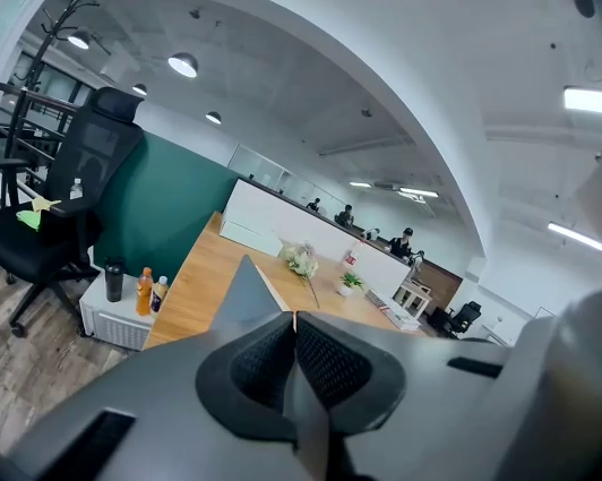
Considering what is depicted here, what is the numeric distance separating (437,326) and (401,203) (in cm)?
403.7

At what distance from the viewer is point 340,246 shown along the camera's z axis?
1.17 metres

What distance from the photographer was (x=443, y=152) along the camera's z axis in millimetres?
1357

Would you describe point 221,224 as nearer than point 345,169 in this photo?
Yes

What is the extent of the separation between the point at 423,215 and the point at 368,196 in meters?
2.05

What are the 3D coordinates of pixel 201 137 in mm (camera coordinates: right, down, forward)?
(-2816, -2936, 3956)

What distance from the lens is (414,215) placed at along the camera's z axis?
206.96 inches

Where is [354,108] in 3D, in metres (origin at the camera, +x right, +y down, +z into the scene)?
(1.144, -2.709, 2.893)

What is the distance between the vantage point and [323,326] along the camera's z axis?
0.292 feet

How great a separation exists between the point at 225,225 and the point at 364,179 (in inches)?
243.96

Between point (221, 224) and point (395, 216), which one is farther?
point (395, 216)

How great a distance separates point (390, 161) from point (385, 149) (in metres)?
0.51

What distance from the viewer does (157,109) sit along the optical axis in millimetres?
3059

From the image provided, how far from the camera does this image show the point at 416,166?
146.30 inches

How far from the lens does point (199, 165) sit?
2.490 ft

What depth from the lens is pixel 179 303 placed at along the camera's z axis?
0.23 m

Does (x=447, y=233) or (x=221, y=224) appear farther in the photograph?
(x=447, y=233)

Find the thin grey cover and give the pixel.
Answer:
[243,295]
